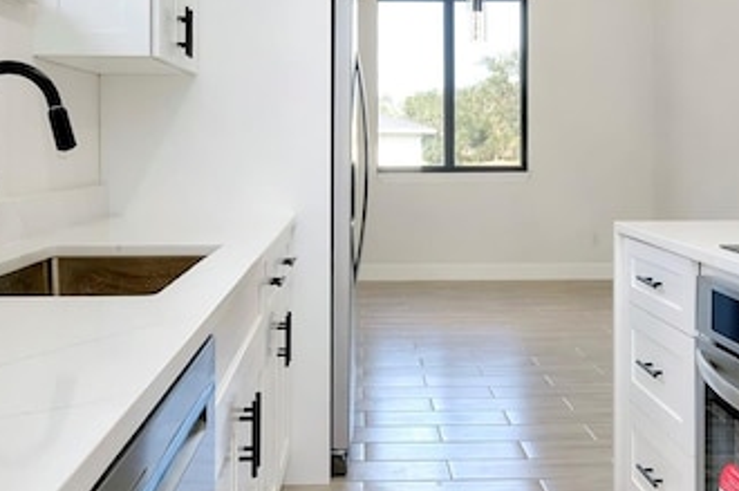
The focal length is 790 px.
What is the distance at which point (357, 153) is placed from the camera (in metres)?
2.88

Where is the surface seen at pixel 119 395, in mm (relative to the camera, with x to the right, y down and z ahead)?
(-222, 132, 721)

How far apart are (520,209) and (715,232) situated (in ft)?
15.0

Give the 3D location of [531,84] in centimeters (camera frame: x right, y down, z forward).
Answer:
(135, -134, 645)

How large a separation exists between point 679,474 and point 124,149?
1.88 m

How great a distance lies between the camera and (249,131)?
8.49 feet

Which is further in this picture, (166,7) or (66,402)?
(166,7)

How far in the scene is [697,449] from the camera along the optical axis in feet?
5.87

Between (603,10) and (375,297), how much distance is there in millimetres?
3052

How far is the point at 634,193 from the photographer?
6.58 meters

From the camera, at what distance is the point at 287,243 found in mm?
2390

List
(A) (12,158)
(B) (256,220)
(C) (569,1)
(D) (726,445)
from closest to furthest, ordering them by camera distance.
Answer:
(D) (726,445) → (A) (12,158) → (B) (256,220) → (C) (569,1)

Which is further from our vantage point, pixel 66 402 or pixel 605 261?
pixel 605 261

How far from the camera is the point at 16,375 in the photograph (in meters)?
0.78

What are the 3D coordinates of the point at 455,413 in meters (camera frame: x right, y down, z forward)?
(0.36, 0.69, 3.34)

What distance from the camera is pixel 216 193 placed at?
2592 mm

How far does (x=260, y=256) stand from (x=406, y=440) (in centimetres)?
158

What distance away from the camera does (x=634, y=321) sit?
7.20ft

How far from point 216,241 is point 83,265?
0.30 meters

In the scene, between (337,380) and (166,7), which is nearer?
(166,7)

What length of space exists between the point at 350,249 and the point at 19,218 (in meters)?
1.12

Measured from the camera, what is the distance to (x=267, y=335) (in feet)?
6.29

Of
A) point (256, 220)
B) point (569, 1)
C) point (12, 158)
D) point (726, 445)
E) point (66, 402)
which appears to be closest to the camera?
point (66, 402)
